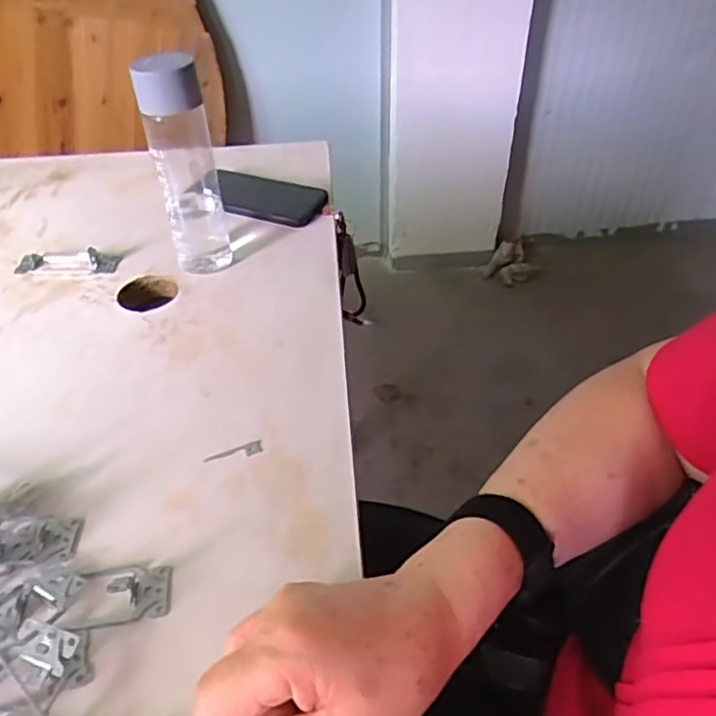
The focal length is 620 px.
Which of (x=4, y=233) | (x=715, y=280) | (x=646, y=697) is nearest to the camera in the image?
(x=646, y=697)

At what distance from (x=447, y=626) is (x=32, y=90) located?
1.48 meters

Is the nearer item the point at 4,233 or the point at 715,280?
the point at 4,233

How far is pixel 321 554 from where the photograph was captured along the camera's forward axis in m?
0.40

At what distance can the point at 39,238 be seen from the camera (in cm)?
70.0

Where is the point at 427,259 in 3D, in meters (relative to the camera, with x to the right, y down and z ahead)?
(0.192, -0.274, 1.728)

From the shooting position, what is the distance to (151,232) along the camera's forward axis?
700 millimetres

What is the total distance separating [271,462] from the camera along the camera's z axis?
46.1cm

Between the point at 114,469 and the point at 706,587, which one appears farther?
the point at 114,469

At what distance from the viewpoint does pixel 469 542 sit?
13.08 inches

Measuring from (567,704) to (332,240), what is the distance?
48.5 cm

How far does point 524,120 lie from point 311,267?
106.8cm

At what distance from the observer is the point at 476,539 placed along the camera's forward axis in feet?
1.09

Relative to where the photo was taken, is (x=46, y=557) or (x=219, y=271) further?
(x=219, y=271)

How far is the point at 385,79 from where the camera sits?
157.1 cm

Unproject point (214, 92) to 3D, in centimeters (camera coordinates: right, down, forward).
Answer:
(-35.3, -65.1, 152.7)

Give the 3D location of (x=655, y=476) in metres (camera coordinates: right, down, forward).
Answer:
(0.179, 0.071, 0.375)

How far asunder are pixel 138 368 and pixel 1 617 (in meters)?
0.22

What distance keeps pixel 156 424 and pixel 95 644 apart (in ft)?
0.55

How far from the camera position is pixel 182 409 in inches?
19.68

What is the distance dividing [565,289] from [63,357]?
1449 millimetres

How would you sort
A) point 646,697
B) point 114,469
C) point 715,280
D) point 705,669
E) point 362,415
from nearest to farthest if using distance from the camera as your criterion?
1. point 705,669
2. point 646,697
3. point 114,469
4. point 362,415
5. point 715,280

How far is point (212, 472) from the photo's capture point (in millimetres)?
453
